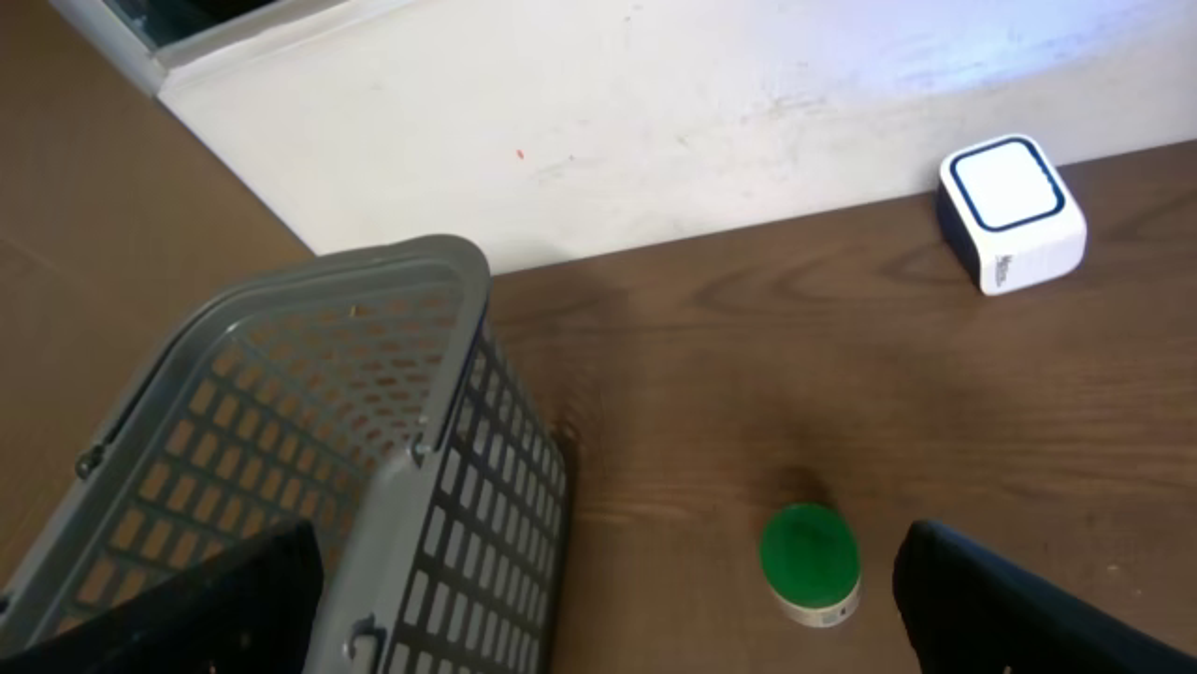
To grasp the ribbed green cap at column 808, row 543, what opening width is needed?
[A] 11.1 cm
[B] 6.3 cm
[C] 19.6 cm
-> B
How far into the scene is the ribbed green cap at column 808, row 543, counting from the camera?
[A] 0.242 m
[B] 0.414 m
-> B
